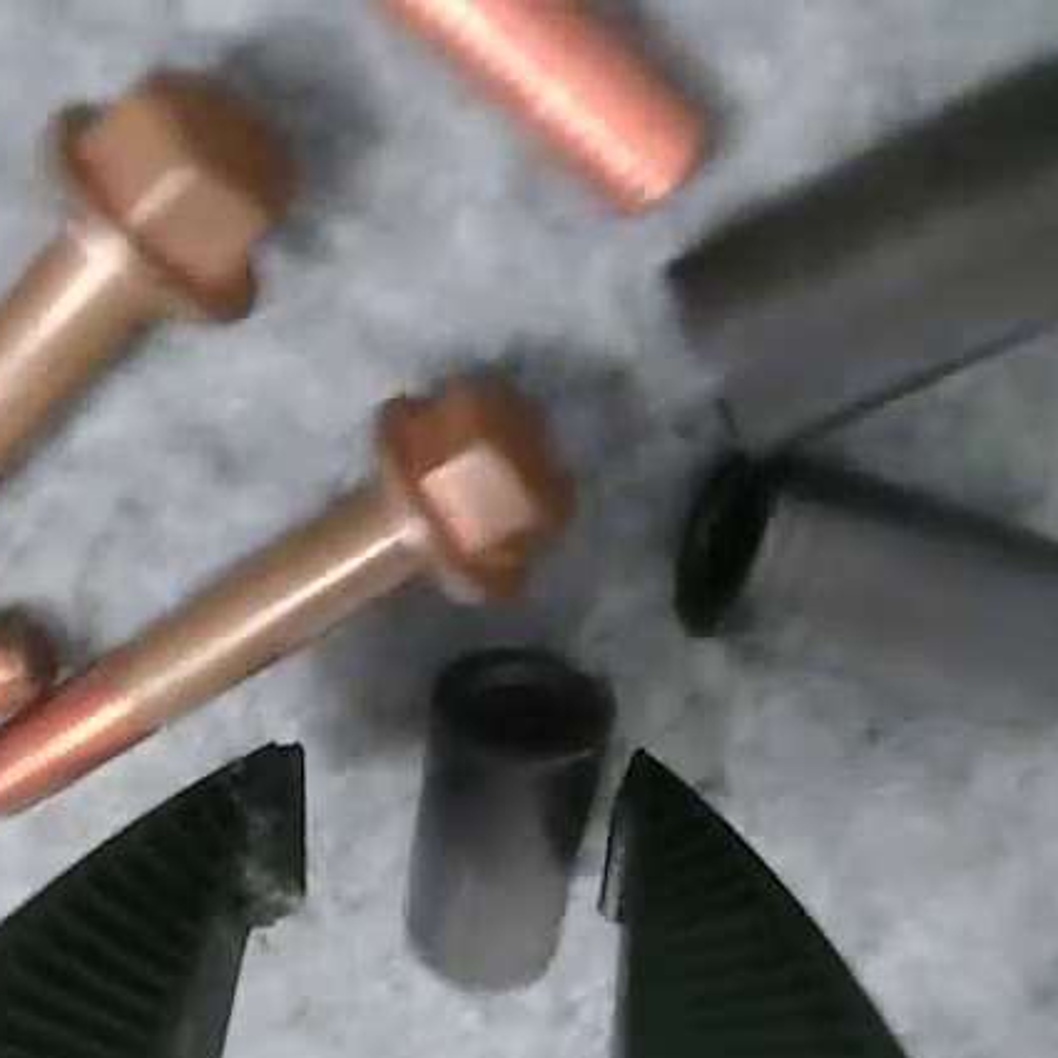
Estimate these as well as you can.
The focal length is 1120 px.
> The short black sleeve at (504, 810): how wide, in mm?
Approximately 18 mm.
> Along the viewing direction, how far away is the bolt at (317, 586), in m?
I'd say 0.104 m.
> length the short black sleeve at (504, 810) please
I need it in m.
Roughly 0.038 m.
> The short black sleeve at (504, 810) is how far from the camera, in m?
Roughly 0.112 m.
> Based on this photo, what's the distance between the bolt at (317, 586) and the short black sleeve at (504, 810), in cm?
3.0 cm or so.
